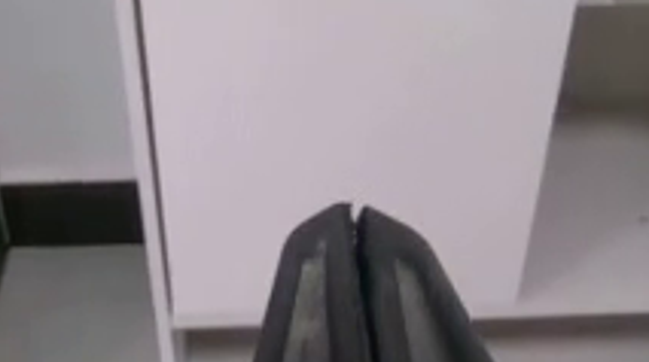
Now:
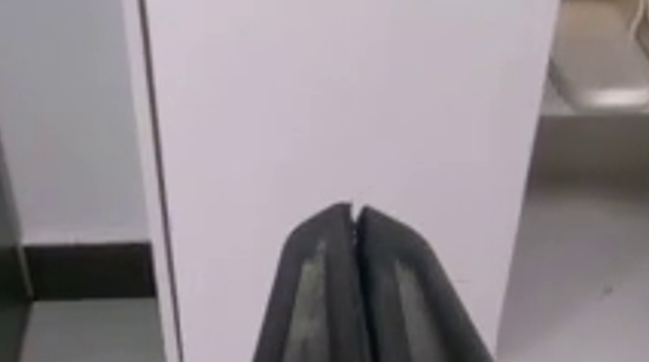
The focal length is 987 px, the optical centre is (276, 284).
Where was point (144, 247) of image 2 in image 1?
[133, 190]
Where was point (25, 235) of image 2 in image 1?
[1, 173]
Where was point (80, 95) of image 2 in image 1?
[58, 12]
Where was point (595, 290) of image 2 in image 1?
[629, 220]
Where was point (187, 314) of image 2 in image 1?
[176, 238]
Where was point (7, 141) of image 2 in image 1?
out of view
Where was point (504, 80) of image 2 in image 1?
out of view
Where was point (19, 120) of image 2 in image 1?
out of view
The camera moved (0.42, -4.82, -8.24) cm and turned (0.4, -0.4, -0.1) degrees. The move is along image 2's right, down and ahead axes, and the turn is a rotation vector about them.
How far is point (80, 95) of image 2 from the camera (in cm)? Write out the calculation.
Same point in image 1: (58, 12)
Lens distortion: small
Without the rotation = (58, 12) rotated by (-0.4, 0.4, 0.1) degrees = (66, 19)
Disparity in y = 19 - 95 = -76 px
Pixels from centre = 19 - 284 = -265 px
Depth = (focal length * move down - pixels from centre * move ahead) / disparity = (987 * (-4.82) - (-265) * (-8.24)) / (-76) = (-4757.34 - 2183.6) / (-76) = -6940.94 / (-76) = 91.3 cm
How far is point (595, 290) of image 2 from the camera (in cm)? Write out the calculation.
Same point in image 1: (629, 220)
Lens distortion: small
Without the rotation = (629, 220) rotated by (-0.4, 0.4, 0.1) degrees = (637, 227)
Disparity in y = 227 - 290 = -63 px
Pixels from centre = 227 - 284 = -57 px
Depth = (focal length * move down - pixels from centre * move ahead) / disparity = (987 * (-4.82) - (-57) * (-8.24)) / (-63) = (-4757.34 - 469.68) / (-63) = -5227.02 / (-63) = 83.0 cm
